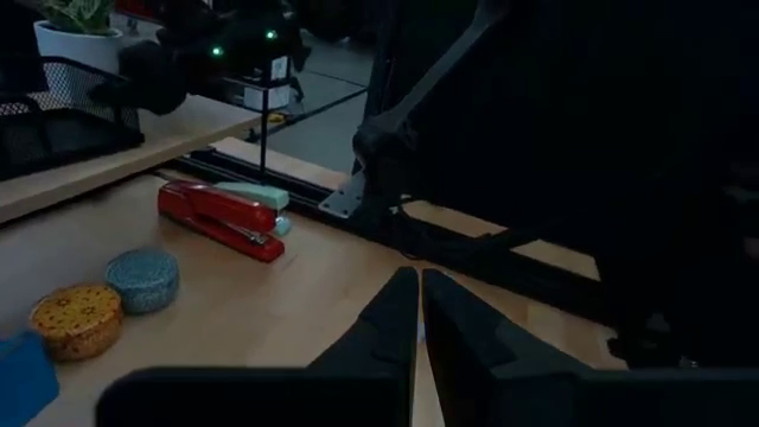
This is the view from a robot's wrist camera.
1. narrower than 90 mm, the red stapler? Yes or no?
Yes
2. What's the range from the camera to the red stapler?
Approximately 483 mm
